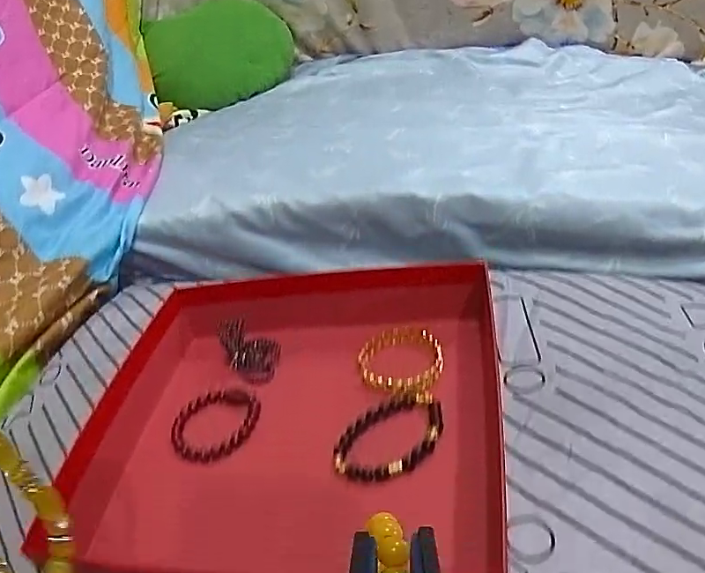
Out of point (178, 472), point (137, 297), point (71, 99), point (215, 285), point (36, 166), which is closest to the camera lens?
point (178, 472)

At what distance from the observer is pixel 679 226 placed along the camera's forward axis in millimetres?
460

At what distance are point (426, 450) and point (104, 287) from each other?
45.0 cm

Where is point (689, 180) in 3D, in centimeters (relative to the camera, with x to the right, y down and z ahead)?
(35.9, -13.7, 51.2)

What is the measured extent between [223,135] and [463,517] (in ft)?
2.52

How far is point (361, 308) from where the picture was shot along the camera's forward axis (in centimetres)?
40.1

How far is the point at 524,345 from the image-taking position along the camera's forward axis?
1.185 ft

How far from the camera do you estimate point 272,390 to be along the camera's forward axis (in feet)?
1.20

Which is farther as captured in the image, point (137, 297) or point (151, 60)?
point (151, 60)

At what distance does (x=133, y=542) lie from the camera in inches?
10.69

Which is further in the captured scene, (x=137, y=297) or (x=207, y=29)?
(x=207, y=29)

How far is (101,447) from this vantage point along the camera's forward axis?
30.6 cm

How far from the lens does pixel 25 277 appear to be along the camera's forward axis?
53.2 cm

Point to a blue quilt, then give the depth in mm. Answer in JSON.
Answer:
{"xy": [569, 176], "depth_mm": 527}

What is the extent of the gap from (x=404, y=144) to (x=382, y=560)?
605 mm

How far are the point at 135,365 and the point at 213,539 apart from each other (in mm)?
143

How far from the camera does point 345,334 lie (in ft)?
1.32

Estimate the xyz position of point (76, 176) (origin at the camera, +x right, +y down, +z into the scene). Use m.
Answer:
(-0.360, -0.162, 0.649)
